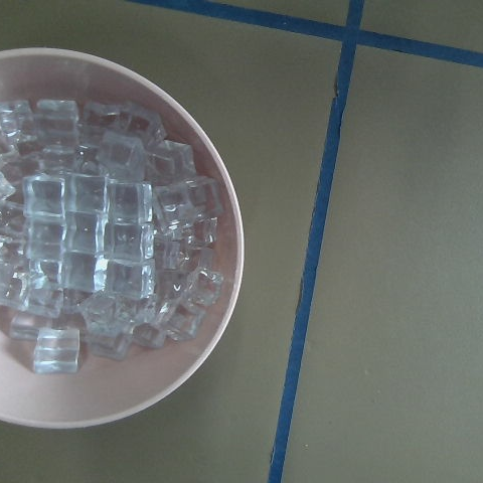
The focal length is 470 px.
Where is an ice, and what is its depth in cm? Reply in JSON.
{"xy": [57, 344], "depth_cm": 29.5}
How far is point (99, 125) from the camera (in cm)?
28.6
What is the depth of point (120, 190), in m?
0.281
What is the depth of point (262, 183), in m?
0.339
